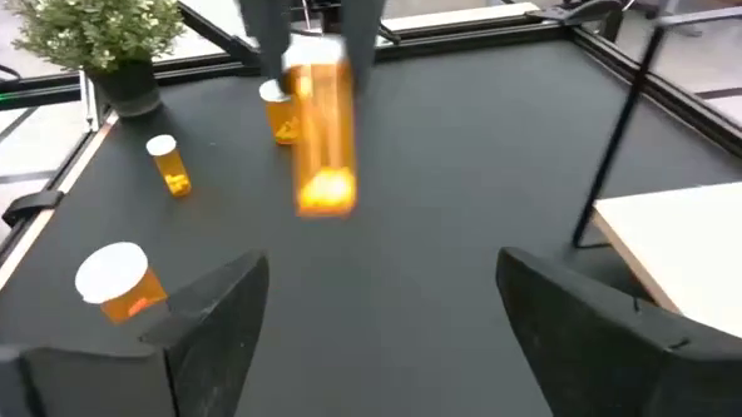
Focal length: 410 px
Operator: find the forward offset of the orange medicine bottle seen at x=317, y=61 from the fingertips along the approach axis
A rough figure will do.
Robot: about 2 inches
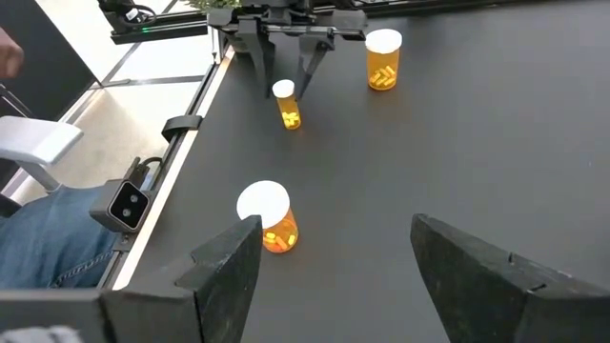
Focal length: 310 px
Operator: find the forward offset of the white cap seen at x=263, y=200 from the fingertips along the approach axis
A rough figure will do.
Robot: about 6 inches
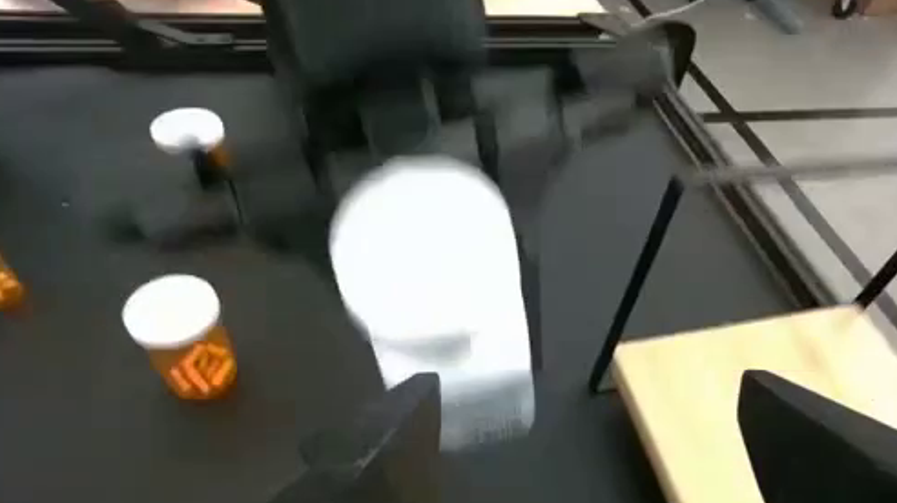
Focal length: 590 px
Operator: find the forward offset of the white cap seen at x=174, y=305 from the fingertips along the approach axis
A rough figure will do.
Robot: about 8 inches
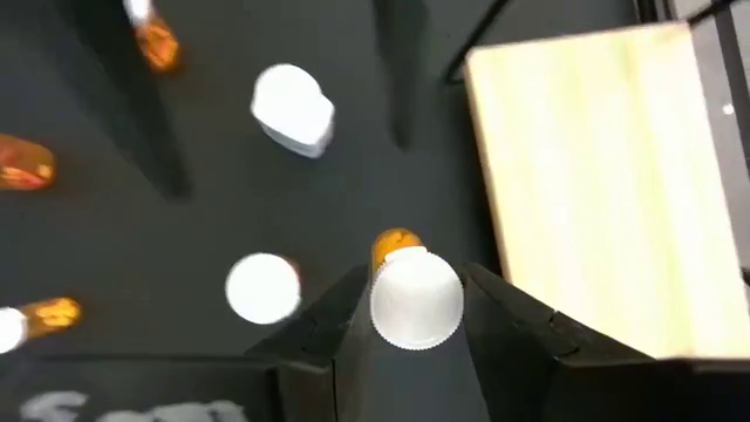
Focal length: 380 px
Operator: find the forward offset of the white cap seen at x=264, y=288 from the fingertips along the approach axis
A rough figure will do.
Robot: about 5 inches
